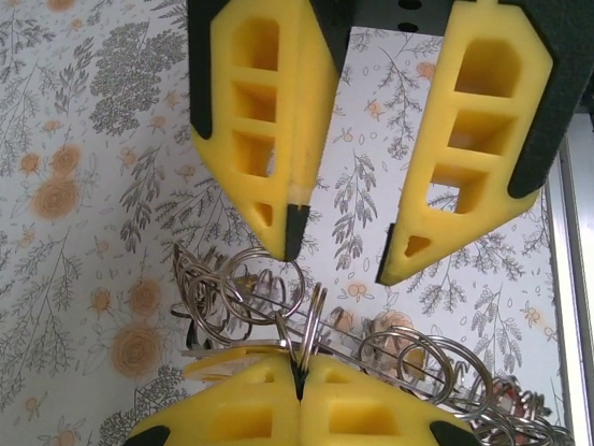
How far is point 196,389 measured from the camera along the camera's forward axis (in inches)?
12.13

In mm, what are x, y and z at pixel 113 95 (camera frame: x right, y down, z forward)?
(-193, -134, 435)

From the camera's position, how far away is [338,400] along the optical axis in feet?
0.232

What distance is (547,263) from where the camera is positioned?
0.317m

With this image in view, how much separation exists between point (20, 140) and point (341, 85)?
13.06 inches

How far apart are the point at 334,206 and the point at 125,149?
213 millimetres

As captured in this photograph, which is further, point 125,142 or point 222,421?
point 125,142

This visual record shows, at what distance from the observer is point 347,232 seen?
34.4 centimetres

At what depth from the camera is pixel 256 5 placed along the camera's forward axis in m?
0.085

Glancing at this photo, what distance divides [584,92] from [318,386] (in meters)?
0.397

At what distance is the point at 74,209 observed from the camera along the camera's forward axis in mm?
384

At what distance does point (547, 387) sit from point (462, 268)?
9.6 cm

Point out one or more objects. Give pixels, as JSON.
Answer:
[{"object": "keyring", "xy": [315, 315]}]

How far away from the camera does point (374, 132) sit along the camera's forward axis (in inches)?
14.94

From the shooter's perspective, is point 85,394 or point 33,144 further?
point 33,144

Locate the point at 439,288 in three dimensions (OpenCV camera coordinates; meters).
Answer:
(0.108, 0.050, 0.318)

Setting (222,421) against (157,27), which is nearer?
(222,421)

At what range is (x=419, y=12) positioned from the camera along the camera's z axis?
0.120 m
